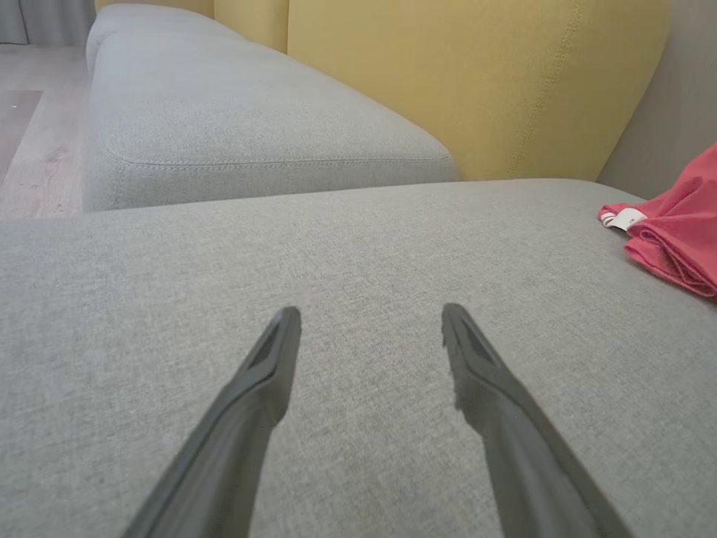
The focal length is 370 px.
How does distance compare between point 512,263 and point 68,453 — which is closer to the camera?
point 68,453

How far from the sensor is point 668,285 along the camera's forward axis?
26.3cm

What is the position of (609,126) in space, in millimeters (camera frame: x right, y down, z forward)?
(468, -267, 666)

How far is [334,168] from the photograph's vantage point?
1.716 feet

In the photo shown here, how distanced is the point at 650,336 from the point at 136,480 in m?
0.260

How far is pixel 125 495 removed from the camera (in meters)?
0.104

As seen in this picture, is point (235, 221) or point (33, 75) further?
point (33, 75)

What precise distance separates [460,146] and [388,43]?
0.347 meters

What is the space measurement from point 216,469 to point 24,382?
11.8cm

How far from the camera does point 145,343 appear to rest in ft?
0.493

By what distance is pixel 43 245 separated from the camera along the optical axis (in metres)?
0.209

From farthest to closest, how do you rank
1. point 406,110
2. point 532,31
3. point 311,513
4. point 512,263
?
point 406,110 → point 532,31 → point 512,263 → point 311,513

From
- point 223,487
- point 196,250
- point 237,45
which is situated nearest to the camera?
point 223,487

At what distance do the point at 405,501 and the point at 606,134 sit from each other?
31.30 inches

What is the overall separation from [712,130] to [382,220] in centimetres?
72.8

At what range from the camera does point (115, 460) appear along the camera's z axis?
0.111m

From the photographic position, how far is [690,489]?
0.130 m

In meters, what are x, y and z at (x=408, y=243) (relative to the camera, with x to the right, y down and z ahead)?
(0.034, -0.017, 0.252)

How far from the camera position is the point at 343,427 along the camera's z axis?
13.1 cm

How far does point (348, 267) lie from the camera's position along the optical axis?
217 mm

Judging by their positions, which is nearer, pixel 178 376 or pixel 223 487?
pixel 223 487

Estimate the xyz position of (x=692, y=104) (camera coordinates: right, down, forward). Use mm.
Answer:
(602, -297, 626)
